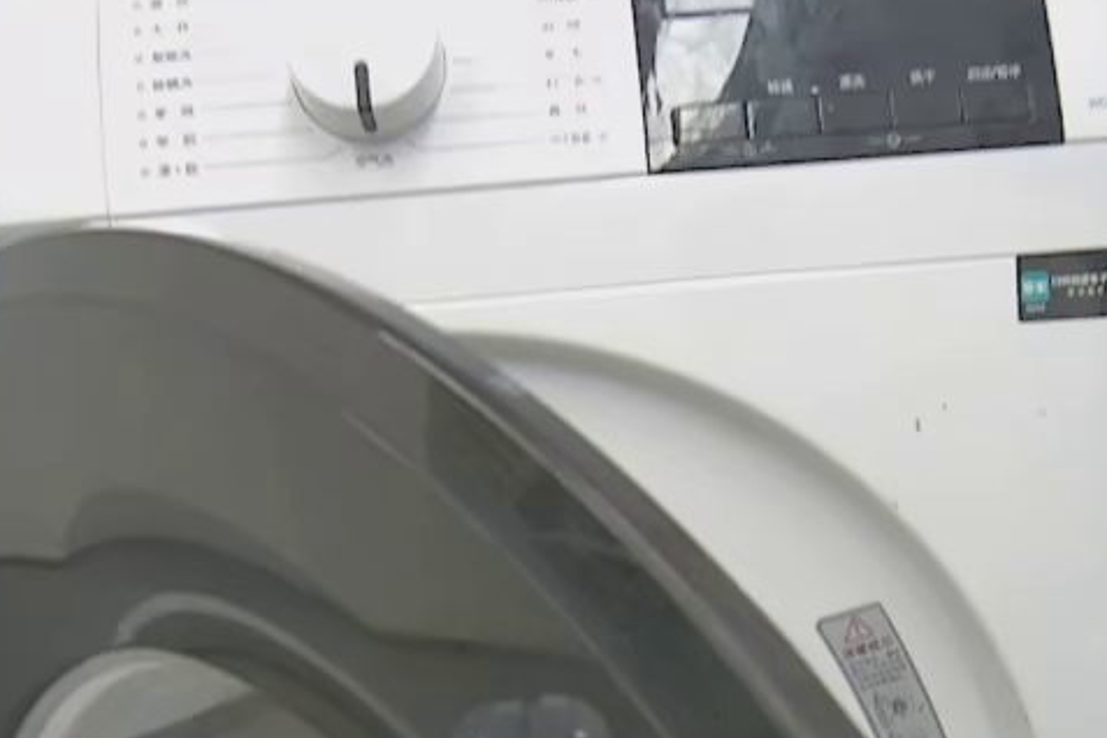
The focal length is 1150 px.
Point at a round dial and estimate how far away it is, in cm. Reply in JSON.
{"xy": [363, 77], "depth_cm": 40.0}
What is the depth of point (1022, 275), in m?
0.424
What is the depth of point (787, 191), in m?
0.423
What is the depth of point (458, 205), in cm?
41.9
